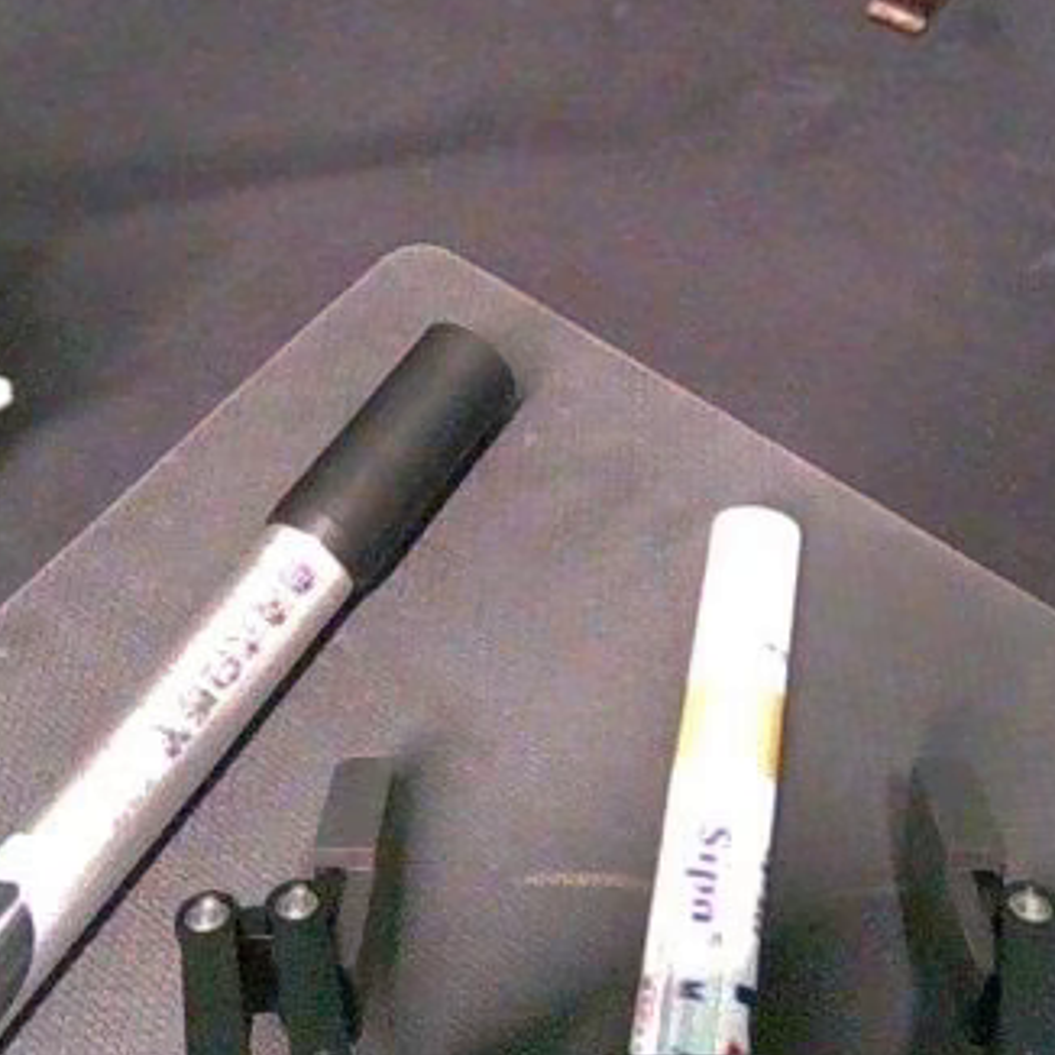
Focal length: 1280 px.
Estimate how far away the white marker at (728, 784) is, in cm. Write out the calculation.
Real size: about 1.5 cm
Edges: (672, 777), (778, 791)
Size in pixels = sqrt((778 - 672)^2 + (791 - 777)^2) = 107 px
Distance from the camera = focal length * real size / size in pixels = 1280 * 1.5 / 107 = 17.9 cm
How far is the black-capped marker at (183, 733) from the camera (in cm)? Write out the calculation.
Real size: about 1.5 cm
Edges: (141, 698), (221, 764)
Size in pixels = sqrt((221 - 141)^2 + (764 - 698)^2) = 104 px
Distance from the camera = focal length * real size / size in pixels = 1280 * 1.5 / 104 = 18.5 cm
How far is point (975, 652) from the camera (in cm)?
20.3
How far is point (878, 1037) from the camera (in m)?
0.171
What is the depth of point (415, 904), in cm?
18.1
